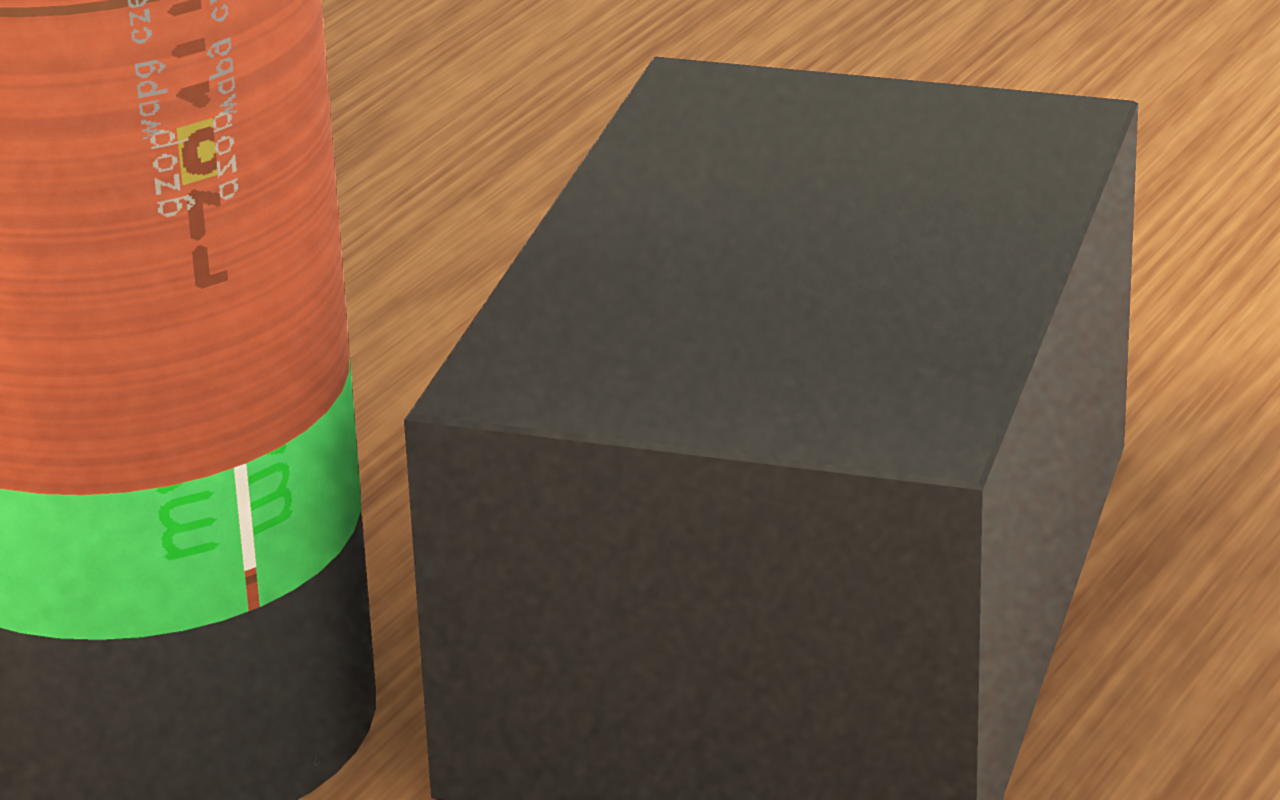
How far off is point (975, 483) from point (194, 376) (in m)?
0.120

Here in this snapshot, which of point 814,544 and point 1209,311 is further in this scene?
point 1209,311

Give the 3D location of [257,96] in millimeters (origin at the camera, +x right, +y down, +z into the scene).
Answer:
(-57, -46, 545)

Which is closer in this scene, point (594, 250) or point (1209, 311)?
point (594, 250)

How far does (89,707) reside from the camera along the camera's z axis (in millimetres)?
582

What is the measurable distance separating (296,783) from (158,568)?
5.3cm

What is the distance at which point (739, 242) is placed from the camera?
61.4cm

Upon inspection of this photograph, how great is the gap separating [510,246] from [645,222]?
0.159 metres

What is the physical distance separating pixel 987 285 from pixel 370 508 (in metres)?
0.144

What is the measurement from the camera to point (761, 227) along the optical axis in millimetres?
619

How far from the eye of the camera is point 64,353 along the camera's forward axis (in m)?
0.550

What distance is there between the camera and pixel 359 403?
720 mm

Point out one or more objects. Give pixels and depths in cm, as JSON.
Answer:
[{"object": "box", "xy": [778, 445], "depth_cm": 55.5}]

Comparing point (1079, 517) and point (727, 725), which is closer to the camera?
point (727, 725)

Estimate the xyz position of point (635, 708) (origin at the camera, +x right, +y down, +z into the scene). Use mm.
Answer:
(-1, 49, 581)

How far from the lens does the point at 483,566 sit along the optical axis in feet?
1.889

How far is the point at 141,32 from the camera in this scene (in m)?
0.527

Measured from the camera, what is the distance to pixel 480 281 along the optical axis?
764 mm
